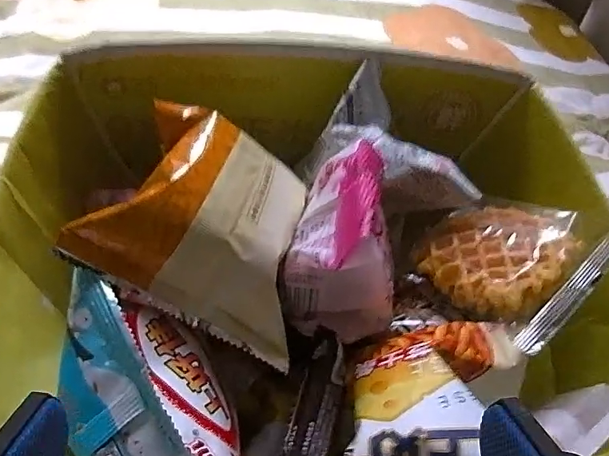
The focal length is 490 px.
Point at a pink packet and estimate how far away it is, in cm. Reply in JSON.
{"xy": [336, 277], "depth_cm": 19.8}
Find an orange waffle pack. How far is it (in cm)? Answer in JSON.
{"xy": [202, 237], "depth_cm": 18.1}
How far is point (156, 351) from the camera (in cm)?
17.2
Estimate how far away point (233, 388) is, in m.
0.201
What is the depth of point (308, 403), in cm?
18.6
